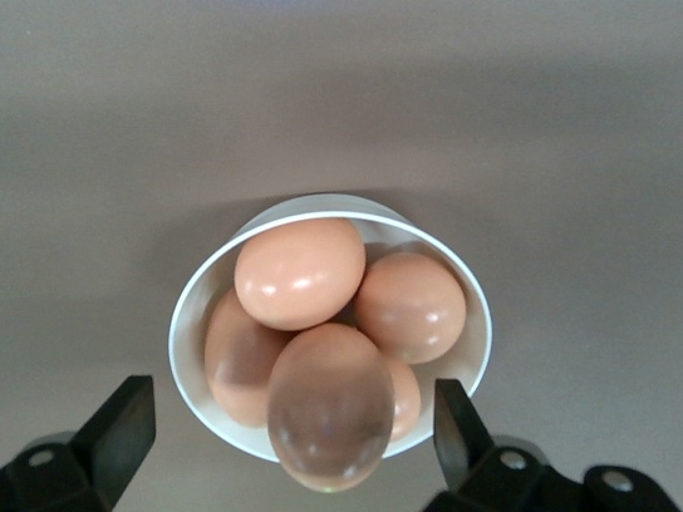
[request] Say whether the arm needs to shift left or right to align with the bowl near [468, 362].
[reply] right
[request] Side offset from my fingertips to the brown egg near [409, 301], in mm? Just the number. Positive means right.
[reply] +39
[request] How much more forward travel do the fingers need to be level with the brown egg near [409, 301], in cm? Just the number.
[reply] 1.4
